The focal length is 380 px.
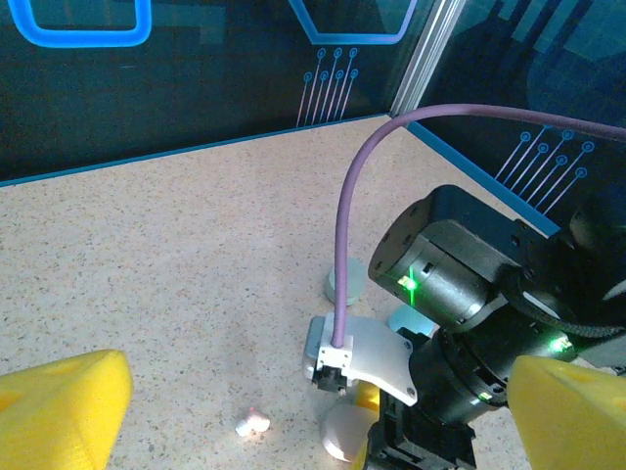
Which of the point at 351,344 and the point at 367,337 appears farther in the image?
the point at 367,337

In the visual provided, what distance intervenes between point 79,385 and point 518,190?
78.3 centimetres

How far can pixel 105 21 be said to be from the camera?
41.3 cm

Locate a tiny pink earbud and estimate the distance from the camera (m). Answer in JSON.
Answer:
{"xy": [251, 423], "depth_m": 0.309}

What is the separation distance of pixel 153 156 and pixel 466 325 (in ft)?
1.597

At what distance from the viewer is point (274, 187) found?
0.550 meters

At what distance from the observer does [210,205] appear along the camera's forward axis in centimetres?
49.4

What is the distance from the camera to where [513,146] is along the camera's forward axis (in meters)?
0.700

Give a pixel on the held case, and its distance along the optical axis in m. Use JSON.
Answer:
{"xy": [341, 432], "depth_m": 0.319}

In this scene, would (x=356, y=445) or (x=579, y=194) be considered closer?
(x=356, y=445)

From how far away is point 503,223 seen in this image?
20.5 centimetres

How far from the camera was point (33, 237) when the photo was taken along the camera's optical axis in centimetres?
39.7

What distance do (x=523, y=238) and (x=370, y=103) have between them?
0.644 metres

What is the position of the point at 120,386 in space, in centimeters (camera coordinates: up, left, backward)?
(-3.5, 4.4, -8.7)

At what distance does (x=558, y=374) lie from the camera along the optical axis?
0.075m

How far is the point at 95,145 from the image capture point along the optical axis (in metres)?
0.500

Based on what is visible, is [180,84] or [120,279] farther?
[180,84]

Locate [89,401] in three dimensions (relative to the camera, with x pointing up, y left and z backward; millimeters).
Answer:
(-34, 45, -77)

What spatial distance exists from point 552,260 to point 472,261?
0.160 feet
